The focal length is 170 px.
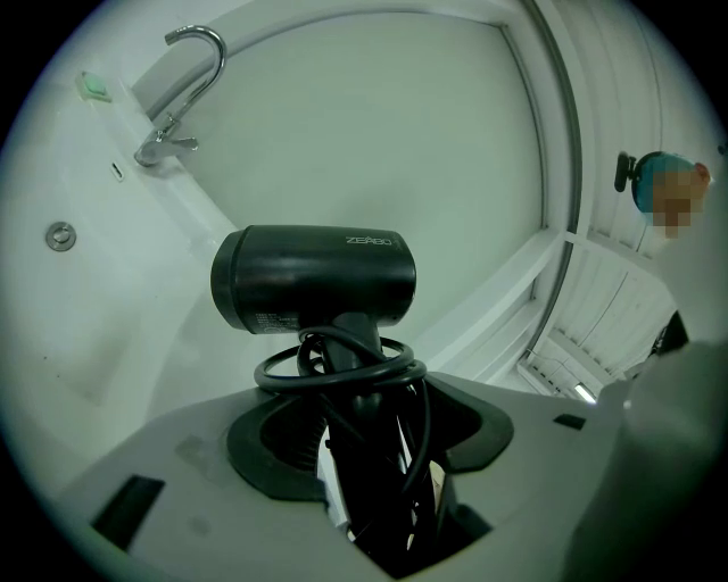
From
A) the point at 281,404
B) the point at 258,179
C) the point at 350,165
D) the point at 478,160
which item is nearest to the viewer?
the point at 281,404

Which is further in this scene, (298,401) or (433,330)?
(433,330)

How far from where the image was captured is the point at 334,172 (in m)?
0.448

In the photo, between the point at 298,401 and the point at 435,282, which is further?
the point at 435,282

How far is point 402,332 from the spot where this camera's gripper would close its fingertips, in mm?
874

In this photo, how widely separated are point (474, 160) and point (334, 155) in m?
0.598

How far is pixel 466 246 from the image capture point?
78.6cm

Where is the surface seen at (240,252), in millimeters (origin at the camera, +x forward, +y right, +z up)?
(90, -77, 23)

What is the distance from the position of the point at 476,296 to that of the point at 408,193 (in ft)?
2.576

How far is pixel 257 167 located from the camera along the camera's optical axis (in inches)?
14.28

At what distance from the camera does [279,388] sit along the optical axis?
71mm

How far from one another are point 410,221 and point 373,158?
0.262 metres

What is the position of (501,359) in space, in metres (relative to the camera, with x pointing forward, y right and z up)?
(1.847, 1.799, -0.934)

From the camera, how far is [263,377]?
7.6cm

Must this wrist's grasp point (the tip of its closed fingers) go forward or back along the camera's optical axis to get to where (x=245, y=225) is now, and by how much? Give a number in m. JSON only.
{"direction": "forward", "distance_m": 0.314}

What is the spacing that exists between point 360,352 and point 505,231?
1.190m

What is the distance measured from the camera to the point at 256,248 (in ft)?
0.308

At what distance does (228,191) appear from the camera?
36.0 cm

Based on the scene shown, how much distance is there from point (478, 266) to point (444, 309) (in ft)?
1.075

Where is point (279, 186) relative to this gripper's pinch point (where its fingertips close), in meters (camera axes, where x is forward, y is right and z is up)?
(0.303, -0.252, 0.345)

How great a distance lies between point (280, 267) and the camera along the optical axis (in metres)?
0.094

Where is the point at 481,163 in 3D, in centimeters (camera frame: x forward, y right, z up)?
(57.4, 51.5, 56.5)

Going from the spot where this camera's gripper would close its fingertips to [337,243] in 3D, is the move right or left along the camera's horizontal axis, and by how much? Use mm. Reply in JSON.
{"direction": "left", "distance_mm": 26}

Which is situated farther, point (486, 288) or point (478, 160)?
point (486, 288)

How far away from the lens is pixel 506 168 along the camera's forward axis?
62.3cm

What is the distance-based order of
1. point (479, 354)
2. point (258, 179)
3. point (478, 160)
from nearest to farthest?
point (258, 179) < point (478, 160) < point (479, 354)

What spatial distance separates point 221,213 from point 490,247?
119.4 centimetres
